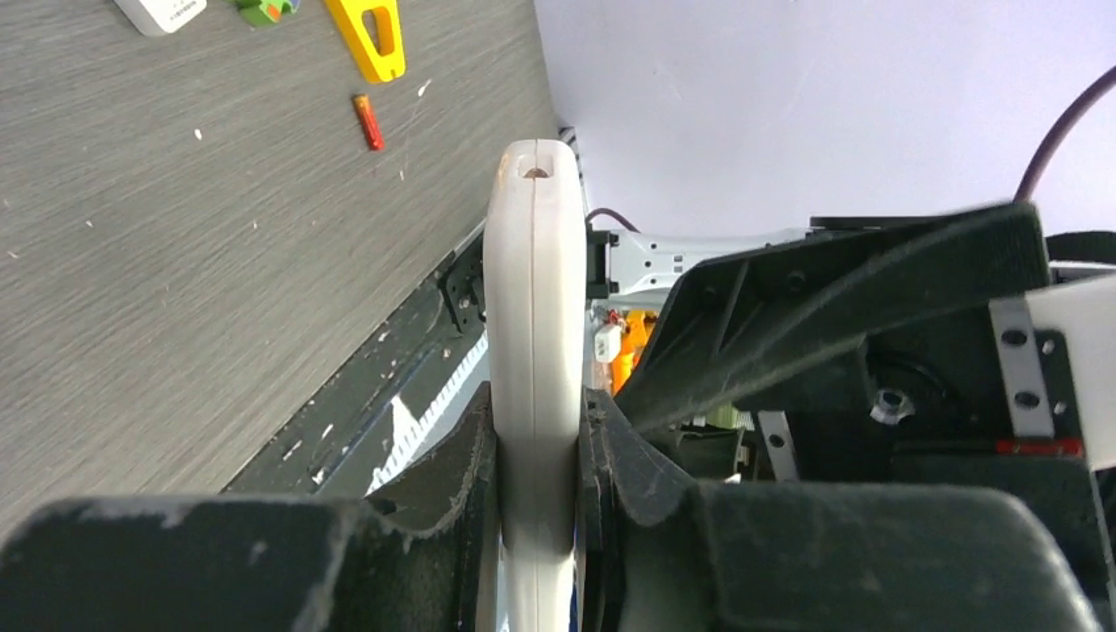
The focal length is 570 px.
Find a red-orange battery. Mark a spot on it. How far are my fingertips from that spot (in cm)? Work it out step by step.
Where the fingertips would meet: at (545, 387), depth ≈ 14.9 cm
Red-orange battery: at (362, 102), depth ≈ 44.2 cm
Ahead = object depth - fingertip depth = 44.2 - 14.9 = 29.3 cm
Right of the fingertips ≈ -15.0 cm
Down from the fingertips ≈ -18.6 cm
Distance = √(ahead² + right² + down²) = √(29.3² + (-15.0)² + (-18.6)²) = 37.8 cm
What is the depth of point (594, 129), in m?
0.847
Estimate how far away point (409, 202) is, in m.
0.515
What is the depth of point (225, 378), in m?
0.356
